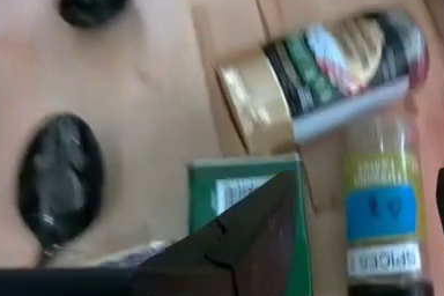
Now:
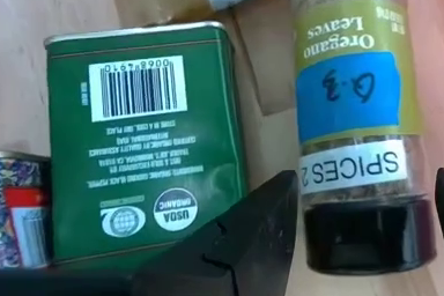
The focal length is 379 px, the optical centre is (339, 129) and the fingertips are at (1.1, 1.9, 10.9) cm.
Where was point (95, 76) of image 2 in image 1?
[220, 188]
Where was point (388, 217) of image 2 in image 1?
[406, 294]
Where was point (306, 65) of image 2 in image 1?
[356, 188]
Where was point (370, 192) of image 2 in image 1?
[397, 278]
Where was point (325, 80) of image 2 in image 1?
[370, 201]
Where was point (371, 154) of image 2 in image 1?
[398, 252]
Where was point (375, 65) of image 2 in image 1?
[402, 193]
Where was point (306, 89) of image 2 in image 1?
[356, 205]
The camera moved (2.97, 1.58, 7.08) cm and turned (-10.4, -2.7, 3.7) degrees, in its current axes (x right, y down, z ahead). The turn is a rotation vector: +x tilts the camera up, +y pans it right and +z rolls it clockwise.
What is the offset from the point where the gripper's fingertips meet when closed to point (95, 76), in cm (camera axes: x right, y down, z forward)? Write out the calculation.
In image 1: (220, 188)
Lens distortion: small
Without the rotation = (220, 188) rotated by (10.4, 2.7, -3.7) degrees = (243, 125)
Disparity in x = 243 − 95 = 148 px
Pixels from centre = 243 − 339 = -96 px
Depth = (focal length × move right − pixels from centre × move ahead) ÷ disparity = (379 × 2.97 − (-96) × 7.08) ÷ 148 = (1125.63 − (-679.68)) ÷ 148 = 1805.31 ÷ 148 = 12.2 cm
Right of the camera = (x − centre x) × depth ÷ focal length = (95 − 339) × 12.2 ÷ 379 = -7.9 cm
Down from the camera = (y − centre y) × depth ÷ focal length = (76 − 129) × 12.2 ÷ 379 = -1.7 cm
Offset = (right, down, depth) − fingertips = (-7.9, -1.7, 12.2) − (1.1, 1.9, 10.9) = (-9.0, -3.6, 1.3) cm
Would the fingertips close on that exact spot? no
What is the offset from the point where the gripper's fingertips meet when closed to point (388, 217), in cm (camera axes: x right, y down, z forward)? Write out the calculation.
In image 1: (406, 294)
Lens distortion: small
Without the rotation = (406, 294) rotated by (10.4, 2.7, -3.7) degrees = (428, 214)
Disparity in x = 428 − 388 = 40 px
Pixels from centre = 428 − 339 = 89 px
Depth = (focal length × move right − pixels from centre × move ahead) ÷ disparity = (379 × 2.97 − 89 × 7.08) ÷ 40 = (1125.63 − 630.12) ÷ 40 = 495.51 ÷ 40 = 12.4 cm
Right of the camera = (x − centre x) × depth ÷ focal length = (388 − 339) × 12.4 ÷ 379 = 1.6 cm
Down from the camera = (y − centre y) × depth ÷ focal length = (217 − 129) × 12.4 ÷ 379 = 2.9 cm
Offset = (right, down, depth) − fingertips = (1.6, 2.9, 12.4) − (1.1, 1.9, 10.9) = (0.5, 1.0, 1.5) cm
Would the fingertips close on that exact spot? maybe
